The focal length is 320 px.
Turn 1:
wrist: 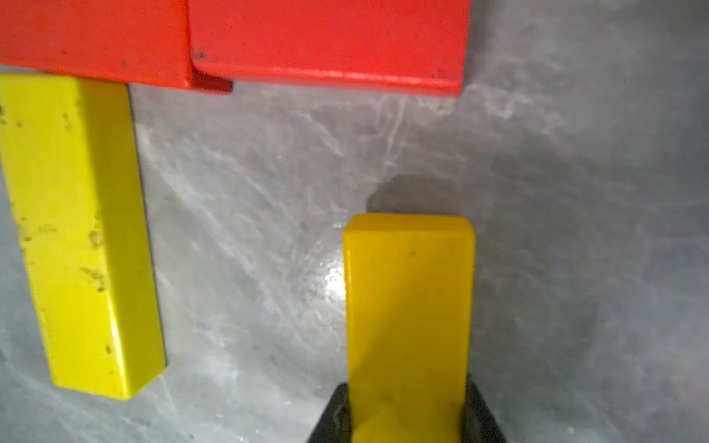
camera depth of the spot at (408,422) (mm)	81
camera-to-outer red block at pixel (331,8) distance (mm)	65
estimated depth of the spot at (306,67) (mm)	69
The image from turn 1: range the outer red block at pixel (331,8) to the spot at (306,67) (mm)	12
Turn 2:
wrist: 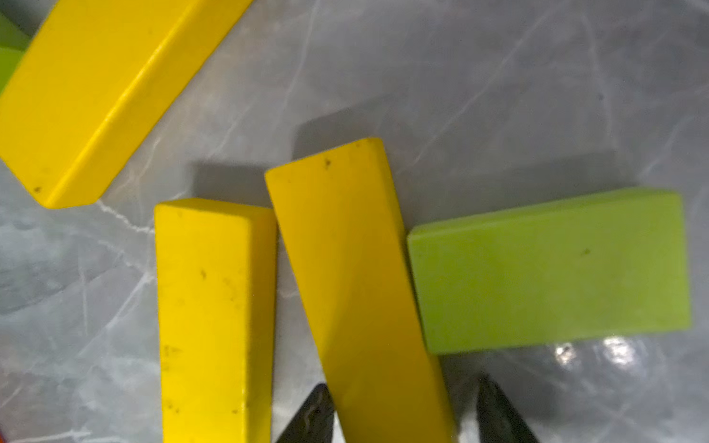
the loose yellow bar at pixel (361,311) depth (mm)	82
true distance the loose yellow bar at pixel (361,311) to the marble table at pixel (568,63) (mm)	78
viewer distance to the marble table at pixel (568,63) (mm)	74
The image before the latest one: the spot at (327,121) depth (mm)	85
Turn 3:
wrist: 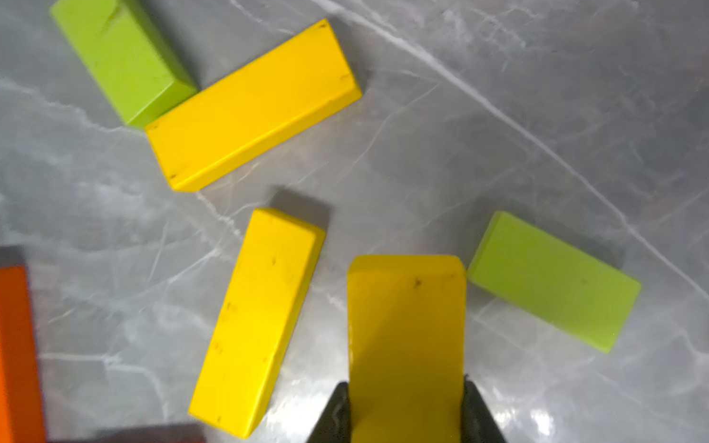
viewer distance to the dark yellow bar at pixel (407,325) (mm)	75
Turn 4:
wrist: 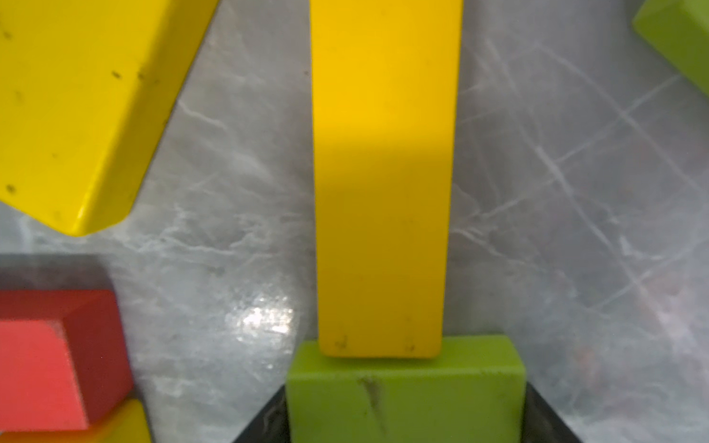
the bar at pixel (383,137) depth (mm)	62
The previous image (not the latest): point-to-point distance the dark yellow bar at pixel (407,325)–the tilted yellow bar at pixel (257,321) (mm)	89
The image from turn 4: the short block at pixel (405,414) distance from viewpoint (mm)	76
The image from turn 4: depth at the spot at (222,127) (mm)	79
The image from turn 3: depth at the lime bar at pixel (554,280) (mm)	118
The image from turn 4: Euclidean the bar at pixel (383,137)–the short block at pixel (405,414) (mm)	60
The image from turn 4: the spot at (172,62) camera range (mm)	70
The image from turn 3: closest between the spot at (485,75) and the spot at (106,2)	spot at (485,75)
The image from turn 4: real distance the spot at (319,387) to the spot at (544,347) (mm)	63
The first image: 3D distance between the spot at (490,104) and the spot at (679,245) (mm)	56
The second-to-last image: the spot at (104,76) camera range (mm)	156
